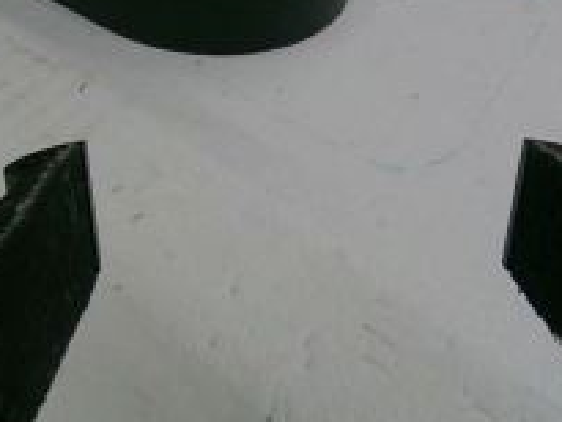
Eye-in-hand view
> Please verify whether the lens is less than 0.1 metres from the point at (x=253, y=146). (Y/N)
N
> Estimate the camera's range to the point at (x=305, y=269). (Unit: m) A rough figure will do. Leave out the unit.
0.20
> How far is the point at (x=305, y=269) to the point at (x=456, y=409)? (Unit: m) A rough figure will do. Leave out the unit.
0.06
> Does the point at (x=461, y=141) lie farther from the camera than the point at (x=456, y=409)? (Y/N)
Y
